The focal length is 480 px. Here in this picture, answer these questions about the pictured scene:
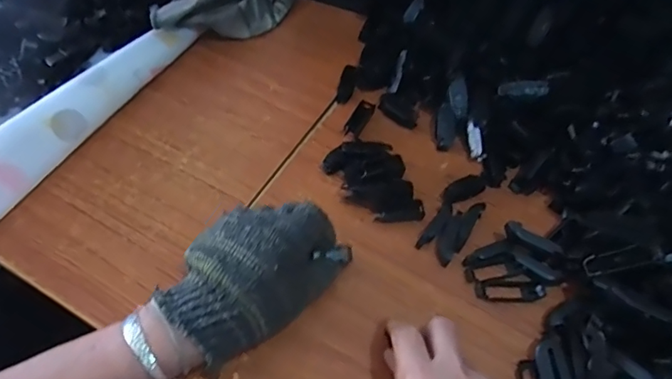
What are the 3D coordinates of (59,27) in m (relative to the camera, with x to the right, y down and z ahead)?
(-0.315, -0.184, 0.548)

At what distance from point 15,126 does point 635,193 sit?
55.4cm

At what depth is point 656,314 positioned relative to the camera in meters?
0.382

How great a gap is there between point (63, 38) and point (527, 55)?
533 millimetres

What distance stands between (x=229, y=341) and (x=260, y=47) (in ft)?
1.262

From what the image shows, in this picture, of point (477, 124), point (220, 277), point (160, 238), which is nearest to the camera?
point (220, 277)

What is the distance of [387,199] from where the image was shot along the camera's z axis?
1.524ft

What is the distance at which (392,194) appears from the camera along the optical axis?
465mm

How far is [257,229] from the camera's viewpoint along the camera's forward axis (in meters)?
0.348

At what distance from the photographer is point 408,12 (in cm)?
58.7

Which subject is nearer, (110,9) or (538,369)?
(538,369)

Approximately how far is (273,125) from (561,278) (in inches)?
12.67

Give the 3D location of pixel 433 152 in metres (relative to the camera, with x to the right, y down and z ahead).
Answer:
(0.105, -0.040, 0.516)

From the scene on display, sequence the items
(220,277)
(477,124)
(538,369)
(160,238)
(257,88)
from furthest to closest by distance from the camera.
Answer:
(257,88)
(477,124)
(160,238)
(538,369)
(220,277)

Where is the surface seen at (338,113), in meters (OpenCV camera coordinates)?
(0.002, -0.085, 0.536)

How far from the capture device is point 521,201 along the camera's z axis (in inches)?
19.20

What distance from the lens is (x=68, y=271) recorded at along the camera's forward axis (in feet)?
1.387

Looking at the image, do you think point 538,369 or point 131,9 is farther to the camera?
point 131,9

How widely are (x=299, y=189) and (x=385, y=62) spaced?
19.0 cm

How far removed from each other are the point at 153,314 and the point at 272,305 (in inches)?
3.26

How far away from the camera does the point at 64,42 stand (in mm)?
548

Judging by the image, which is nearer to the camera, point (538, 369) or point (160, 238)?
point (538, 369)

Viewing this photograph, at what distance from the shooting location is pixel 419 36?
1.789ft
